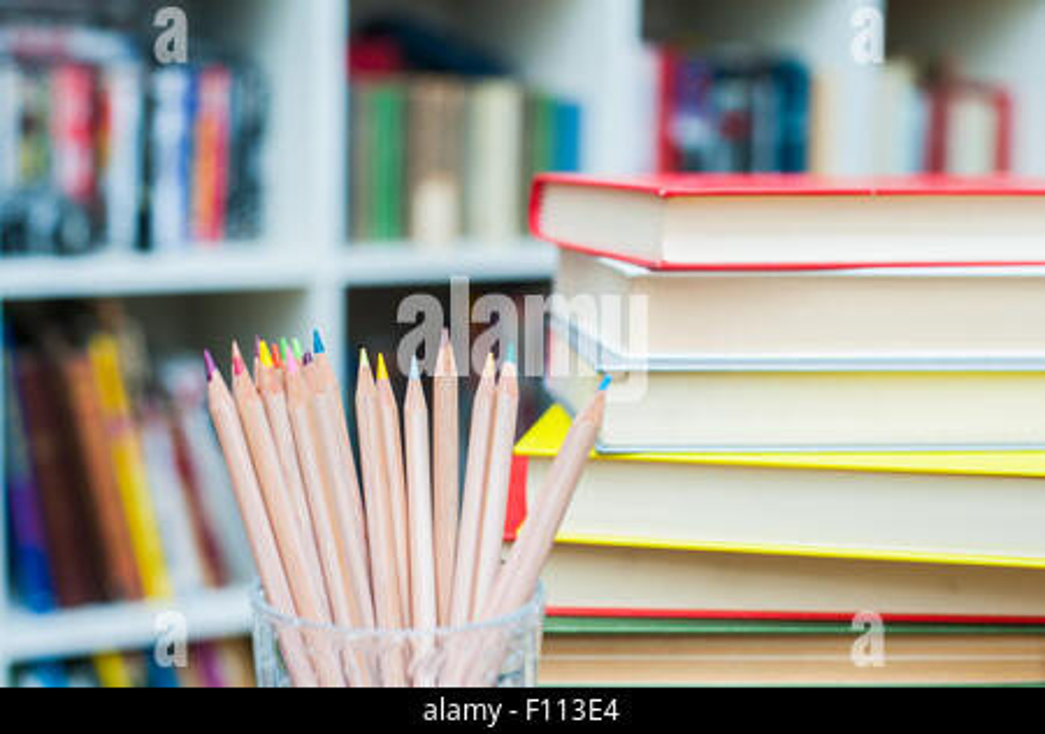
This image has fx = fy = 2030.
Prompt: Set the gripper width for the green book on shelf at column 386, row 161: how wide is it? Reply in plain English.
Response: Looks like 4 centimeters.

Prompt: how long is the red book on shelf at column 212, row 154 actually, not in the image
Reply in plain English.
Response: It measures roughly 17 centimeters.

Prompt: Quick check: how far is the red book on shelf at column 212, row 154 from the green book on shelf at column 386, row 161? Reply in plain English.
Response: Close to 18 centimeters.

